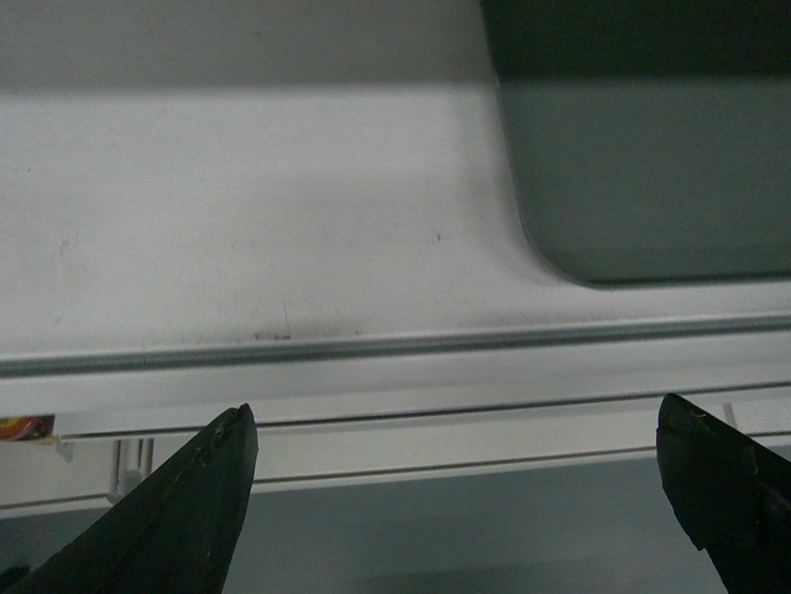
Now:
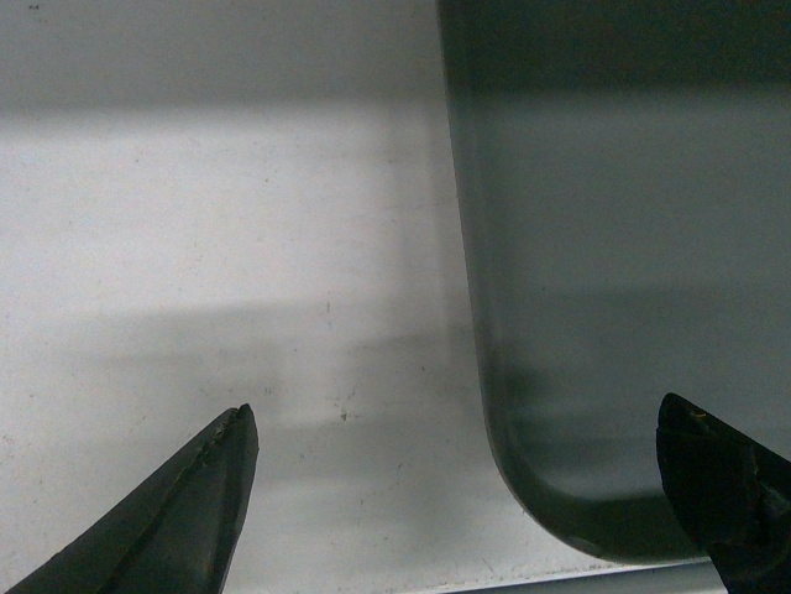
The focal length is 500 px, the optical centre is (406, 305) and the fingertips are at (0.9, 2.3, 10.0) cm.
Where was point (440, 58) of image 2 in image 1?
[488, 55]
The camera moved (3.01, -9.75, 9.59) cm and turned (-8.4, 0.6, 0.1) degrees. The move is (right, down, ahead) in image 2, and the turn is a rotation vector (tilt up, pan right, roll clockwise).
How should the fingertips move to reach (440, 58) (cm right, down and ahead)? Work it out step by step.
Match in image 1: (488, 55)
Lens distortion: small
Corrected for the turn = (488, 55) rotated by (8.4, -0.6, -0.1) degrees = (489, -44)
Parallax in y = -44 − 58 = -102 px
Pixels from centre = -44 − 305 = -349 px
Depth = (focal length × move down − pixels from centre × move ahead) / parallax = (500 × (-9.75) − (-349) × 9.59) / (-102) = (-4875 − (-3346.91)) / (-102) = -1528.09 / (-102) = 15.0 cm
Right of the camera = (x − centre x) × depth / focal length = (440 − 406) × 15.0 / 500 = 1.0 cm
Down from the camera = (y − centre y) × depth / focal length = (58 − 305) × 15.0 / 500 = -7.4 cm
Offset = (right, down, depth) − fingertips = (1.0, -7.4, 15.0) − (0.9, 2.3, 10.0) = (0.1, -9.7, 5.0) cm
If I closed now, would that point be between the fingertips? no
